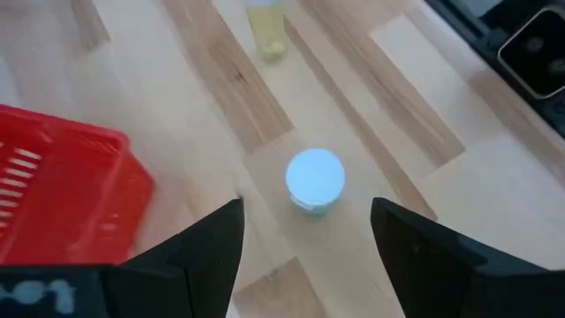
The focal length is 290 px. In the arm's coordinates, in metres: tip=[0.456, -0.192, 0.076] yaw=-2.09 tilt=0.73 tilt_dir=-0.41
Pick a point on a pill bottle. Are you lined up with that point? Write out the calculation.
Pill bottle: pixel (315, 179)
Where the gripper would land if lowered straight down: (313, 236)
Offset right in the image ≈ 0.003 m
Offset up in the image ≈ 0.017 m
Image right, in the arm's axes = (cos(yaw), sin(yaw)) = (cos(-2.09), sin(-2.09)) = (-0.496, -0.868)
Image up, in the arm's axes = (-sin(yaw), cos(yaw)) = (0.868, -0.496)
Move = offset right * image right + offset up * image up = 0.003 * (-0.496, -0.868) + 0.017 * (0.868, -0.496) = (0.013, -0.011) m
New position = tip + move = (0.456, -0.192) + (0.013, -0.011) = (0.469, -0.203) m
Length of the move = sqrt(0.013^2 + (-0.011)^2) = 0.017 m
Lined up (within 0.02 m)? 0.017 < 0.02, so yes
